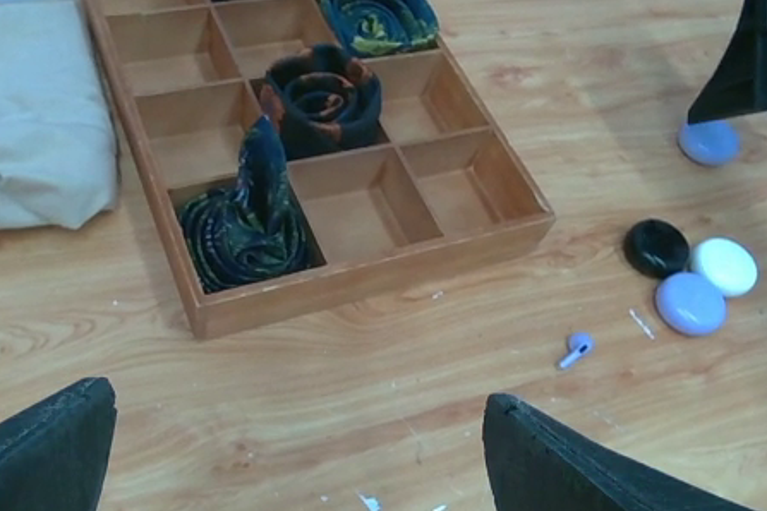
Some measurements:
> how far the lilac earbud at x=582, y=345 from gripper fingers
Approximately 370mm.
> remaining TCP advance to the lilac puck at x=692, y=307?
Approximately 239mm.
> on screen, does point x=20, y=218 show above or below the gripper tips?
Above.
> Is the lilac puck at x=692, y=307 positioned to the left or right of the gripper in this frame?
Right.
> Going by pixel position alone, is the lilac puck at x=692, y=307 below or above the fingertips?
Above.
